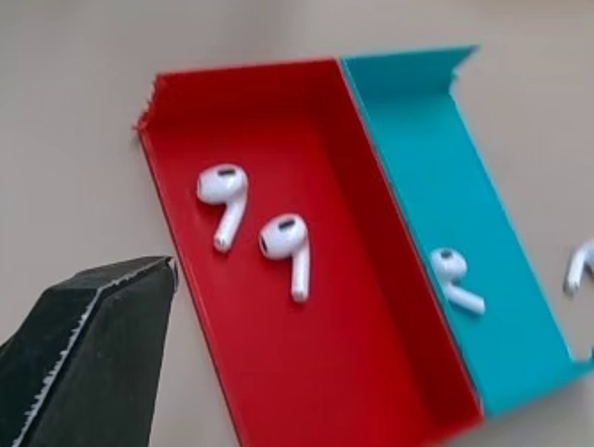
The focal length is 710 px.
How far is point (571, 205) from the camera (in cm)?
33.5
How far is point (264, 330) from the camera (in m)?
0.248
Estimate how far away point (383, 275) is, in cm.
27.0
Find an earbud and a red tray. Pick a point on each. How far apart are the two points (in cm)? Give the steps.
Earbud: pixel (223, 186), depth ≈ 25.2 cm
Red tray: pixel (345, 381), depth ≈ 25.1 cm
Offset in the image plane ≈ 8.2 cm
Depth offset = 25.2 − 25.1 = 0.1 cm
Total distance = √(offset in the image plane² + depth offset²) = √(8.2² + 0.1²) = 8.2 cm
